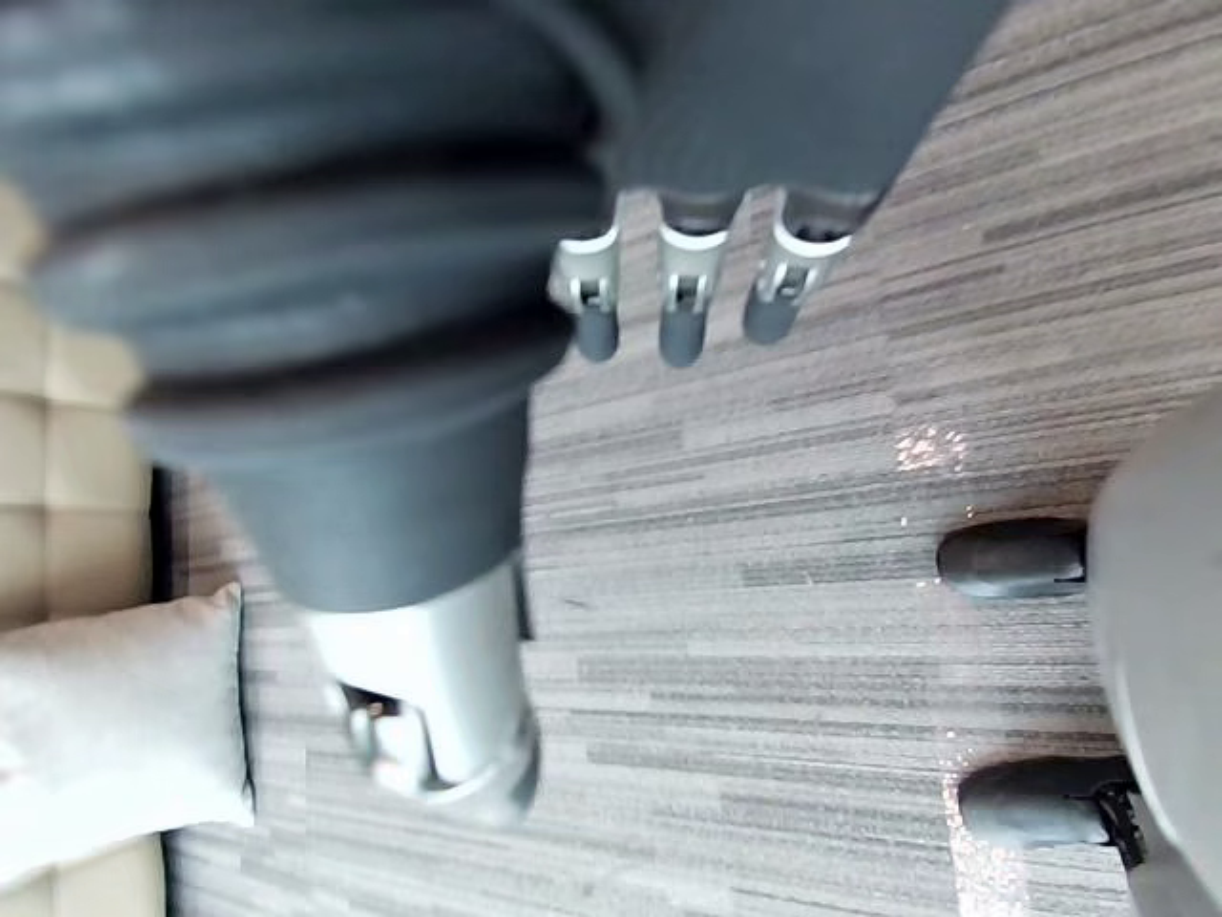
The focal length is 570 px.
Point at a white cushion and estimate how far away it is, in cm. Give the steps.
Position in the image: (117, 734)
Endpoints: (96, 617), (139, 836)
Apparent size = √((139 − 96)² + (836 − 617)²) = 223 px
True size ≈ 35.5 cm
Depth = focal length × true size / apparent size = 570 × 35.5 / 223 = 90.7 cm
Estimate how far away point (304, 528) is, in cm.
9.3
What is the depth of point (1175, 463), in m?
0.24
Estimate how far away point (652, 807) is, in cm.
66.3
